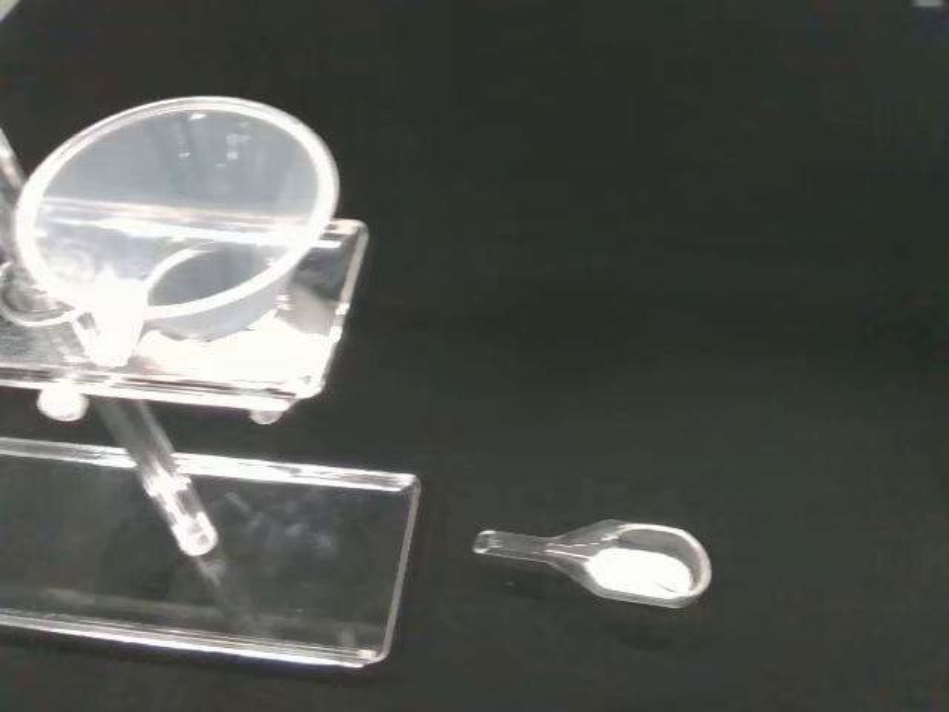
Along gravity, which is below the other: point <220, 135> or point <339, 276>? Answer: point <339, 276>
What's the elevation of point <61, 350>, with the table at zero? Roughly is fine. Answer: 18 cm
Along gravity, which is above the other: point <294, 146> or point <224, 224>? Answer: point <294, 146>
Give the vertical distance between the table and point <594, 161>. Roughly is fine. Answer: 0 cm
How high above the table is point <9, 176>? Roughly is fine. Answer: 22 cm
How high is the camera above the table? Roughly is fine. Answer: 39 cm
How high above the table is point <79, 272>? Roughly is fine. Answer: 20 cm
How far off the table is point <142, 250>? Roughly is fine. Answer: 18 cm
